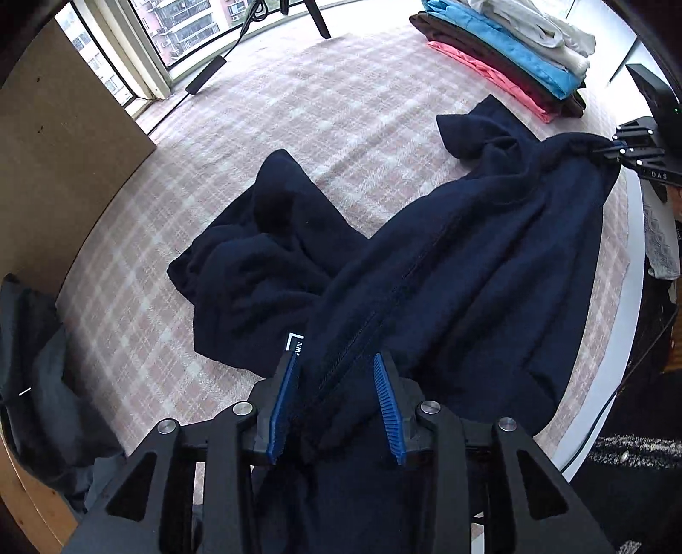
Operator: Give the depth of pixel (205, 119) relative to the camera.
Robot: 22.7 cm.
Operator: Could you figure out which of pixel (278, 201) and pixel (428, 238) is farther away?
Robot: Pixel (278, 201).
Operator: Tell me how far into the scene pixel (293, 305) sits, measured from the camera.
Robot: 15.1 cm.
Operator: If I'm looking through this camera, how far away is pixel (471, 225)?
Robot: 14.8 cm.
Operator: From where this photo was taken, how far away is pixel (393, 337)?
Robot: 13.2 cm.
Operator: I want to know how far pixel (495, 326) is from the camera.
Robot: 13.9 cm.
